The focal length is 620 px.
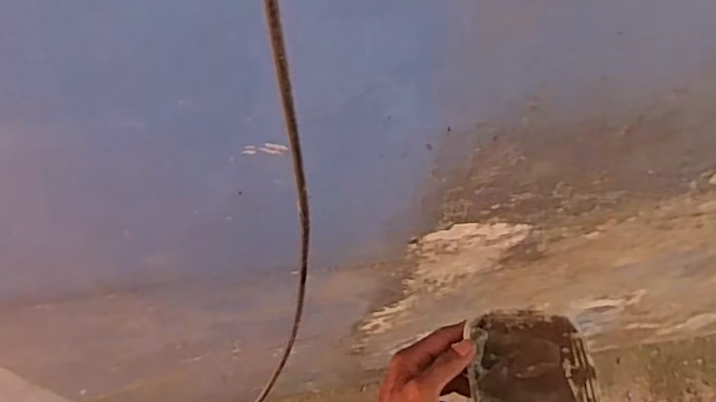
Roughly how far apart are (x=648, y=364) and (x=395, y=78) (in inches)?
53.95

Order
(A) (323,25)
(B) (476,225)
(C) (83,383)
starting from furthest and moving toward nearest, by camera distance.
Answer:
(C) (83,383)
(B) (476,225)
(A) (323,25)

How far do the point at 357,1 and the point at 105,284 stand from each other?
0.46 meters

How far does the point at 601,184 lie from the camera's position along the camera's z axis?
690mm

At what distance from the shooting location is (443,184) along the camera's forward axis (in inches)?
24.24

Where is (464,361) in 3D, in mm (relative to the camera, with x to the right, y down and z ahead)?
(92, 139, 549)

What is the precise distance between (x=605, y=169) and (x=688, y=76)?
6.03 inches

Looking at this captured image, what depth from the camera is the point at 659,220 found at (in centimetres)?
82.7

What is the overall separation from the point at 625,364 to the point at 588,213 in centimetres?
93.8

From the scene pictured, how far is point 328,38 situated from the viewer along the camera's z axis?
393mm

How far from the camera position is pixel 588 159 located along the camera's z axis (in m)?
0.63

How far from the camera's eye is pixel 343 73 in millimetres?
427

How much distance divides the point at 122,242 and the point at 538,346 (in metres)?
0.42

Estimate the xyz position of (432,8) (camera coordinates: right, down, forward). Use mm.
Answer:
(47, -123, 396)

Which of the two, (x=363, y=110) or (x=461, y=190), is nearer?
(x=363, y=110)

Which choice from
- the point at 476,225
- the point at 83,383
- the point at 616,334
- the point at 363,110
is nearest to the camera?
the point at 363,110

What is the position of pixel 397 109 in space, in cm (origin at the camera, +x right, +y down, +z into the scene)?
(3.1, -7.3, 49.0)

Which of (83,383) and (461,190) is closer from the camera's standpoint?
(461,190)

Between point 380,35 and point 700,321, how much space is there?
127.7 centimetres

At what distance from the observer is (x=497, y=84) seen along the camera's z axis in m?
0.49

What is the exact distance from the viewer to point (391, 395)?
1.778ft

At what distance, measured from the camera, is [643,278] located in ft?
3.45

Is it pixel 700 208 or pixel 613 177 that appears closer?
pixel 613 177
